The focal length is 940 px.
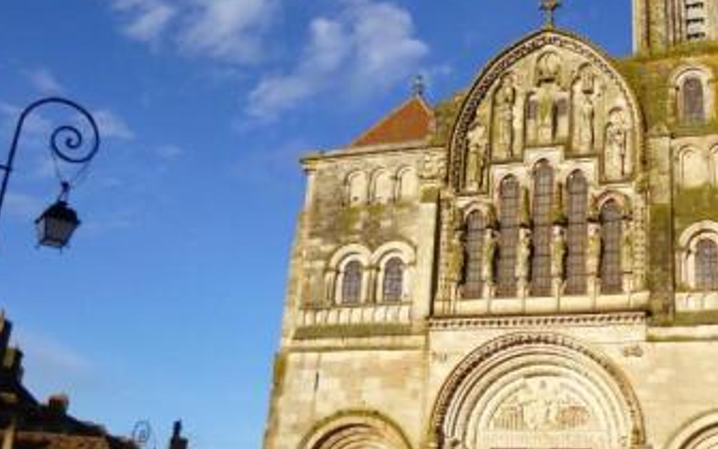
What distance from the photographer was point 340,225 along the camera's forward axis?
3011 centimetres

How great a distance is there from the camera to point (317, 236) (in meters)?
30.2

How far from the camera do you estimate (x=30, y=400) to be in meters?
46.1

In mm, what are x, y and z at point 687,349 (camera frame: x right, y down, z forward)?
(8689, 3330, 23974)

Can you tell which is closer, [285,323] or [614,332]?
[614,332]

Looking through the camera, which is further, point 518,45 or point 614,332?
point 518,45

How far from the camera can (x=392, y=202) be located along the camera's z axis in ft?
97.6

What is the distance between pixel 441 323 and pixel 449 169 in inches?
198

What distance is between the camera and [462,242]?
28.2 metres

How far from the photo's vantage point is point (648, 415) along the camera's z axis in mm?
23850

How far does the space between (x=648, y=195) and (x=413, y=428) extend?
945 cm

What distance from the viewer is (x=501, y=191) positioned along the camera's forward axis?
93.3ft

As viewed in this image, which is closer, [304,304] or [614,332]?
[614,332]

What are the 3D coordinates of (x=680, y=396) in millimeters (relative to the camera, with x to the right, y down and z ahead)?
(8407, 4523, 23677)

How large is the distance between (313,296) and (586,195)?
29.5 ft

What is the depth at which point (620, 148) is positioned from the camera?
27.3 m

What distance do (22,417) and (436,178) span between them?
80.1 ft

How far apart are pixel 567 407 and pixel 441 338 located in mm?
4102

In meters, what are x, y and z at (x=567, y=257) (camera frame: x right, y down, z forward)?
(6.04, 0.96, 26.65)

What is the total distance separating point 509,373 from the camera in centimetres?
2622

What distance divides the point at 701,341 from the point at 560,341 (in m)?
3.84
